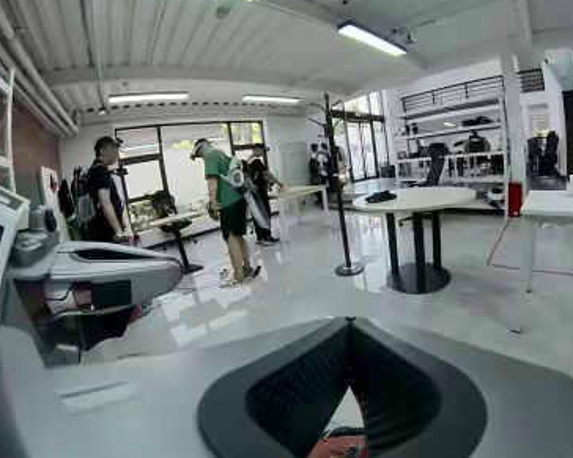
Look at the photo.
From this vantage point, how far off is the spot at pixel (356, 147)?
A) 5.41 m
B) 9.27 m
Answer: A
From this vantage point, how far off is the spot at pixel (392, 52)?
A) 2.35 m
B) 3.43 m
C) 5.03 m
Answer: A
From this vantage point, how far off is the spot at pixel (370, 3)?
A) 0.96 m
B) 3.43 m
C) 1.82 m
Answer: C
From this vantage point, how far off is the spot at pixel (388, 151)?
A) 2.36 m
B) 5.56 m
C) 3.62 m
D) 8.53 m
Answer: B
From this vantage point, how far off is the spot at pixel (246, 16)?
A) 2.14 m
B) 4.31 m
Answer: A
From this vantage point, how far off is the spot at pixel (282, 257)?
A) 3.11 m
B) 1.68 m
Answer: A
